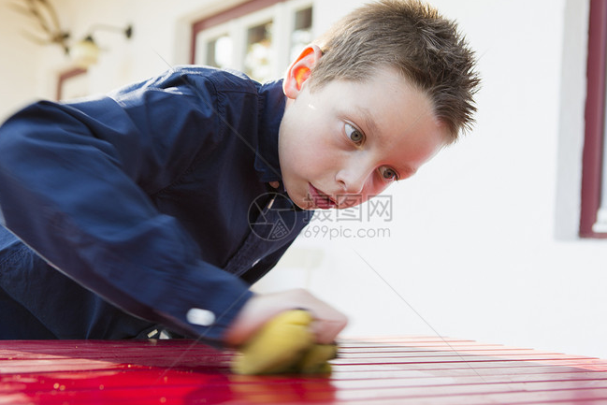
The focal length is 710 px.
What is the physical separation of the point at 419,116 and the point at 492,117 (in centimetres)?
116

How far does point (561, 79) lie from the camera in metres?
1.87

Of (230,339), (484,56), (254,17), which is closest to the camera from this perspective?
(230,339)

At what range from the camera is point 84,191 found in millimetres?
703

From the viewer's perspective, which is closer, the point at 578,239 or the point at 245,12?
the point at 578,239

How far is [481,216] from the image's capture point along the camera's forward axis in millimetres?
2107

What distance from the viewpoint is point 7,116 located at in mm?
765

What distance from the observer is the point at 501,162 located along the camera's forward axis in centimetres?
204

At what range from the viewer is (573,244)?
179 cm

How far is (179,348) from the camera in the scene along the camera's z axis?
915mm

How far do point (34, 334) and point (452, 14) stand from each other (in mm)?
1672

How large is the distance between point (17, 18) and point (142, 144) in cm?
631

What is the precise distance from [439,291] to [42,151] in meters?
1.69

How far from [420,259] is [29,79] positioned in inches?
203

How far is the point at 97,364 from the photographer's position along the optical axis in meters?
0.73

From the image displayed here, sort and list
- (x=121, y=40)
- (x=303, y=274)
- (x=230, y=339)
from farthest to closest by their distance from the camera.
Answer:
(x=121, y=40), (x=303, y=274), (x=230, y=339)

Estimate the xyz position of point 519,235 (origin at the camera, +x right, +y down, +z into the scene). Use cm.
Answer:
(60, 9, 196)

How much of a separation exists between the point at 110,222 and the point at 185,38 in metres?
3.57

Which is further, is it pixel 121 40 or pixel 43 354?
pixel 121 40

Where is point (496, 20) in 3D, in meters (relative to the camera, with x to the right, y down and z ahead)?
(0.56, -0.53, 2.09)

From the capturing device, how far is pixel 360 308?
2576 millimetres

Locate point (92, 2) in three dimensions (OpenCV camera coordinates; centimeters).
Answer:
(-155, -147, 531)

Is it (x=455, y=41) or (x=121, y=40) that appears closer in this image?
(x=455, y=41)
